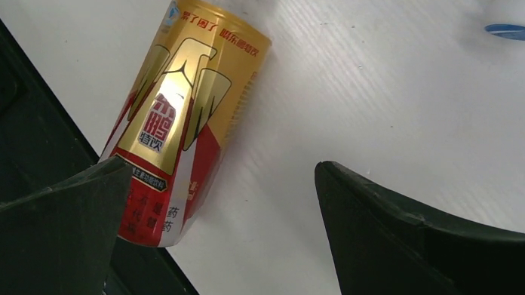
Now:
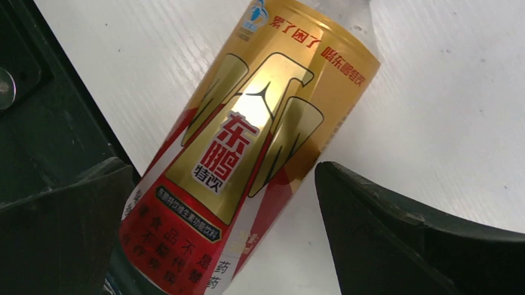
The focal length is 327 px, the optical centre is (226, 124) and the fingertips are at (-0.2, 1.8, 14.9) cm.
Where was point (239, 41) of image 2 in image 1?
[162, 35]
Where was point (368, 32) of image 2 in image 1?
[254, 16]
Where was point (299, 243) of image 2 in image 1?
[240, 201]
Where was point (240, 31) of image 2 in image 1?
[162, 27]
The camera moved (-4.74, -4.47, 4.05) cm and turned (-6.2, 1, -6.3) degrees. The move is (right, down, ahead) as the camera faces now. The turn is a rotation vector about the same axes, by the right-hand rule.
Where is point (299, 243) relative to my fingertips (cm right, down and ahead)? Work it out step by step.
Match in image 1: (240, 201)
Lens distortion: small
Corrected for the turn = (240, 201) rotated by (6.2, -1, 6.3) degrees = (228, 165)
Shift in y = 165 − 243 = -78 px
Pixels from centre = 165 − 124 = 41 px
Depth = (focal length × move down − pixels from centre × move ahead) ÷ shift = (327 × (-4.47) − 41 × 4.05) ÷ (-78) = (-1461.69 − 166.05) ÷ (-78) = -1627.74 ÷ (-78) = 20.9 cm
Right of the camera = (x − centre x) × depth ÷ focal length = (299 − 226) × 20.9 ÷ 327 = 4.7 cm
Down from the camera = (y − centre y) × depth ÷ focal length = (243 − 124) × 20.9 ÷ 327 = 7.6 cm
From the fingertips = (right, down, depth) − fingertips = (4.7, 7.6, 20.9) − (-0.2, 1.8, 14.9) = (4.9, 5.8, 6.0) cm
Between the fingers? no
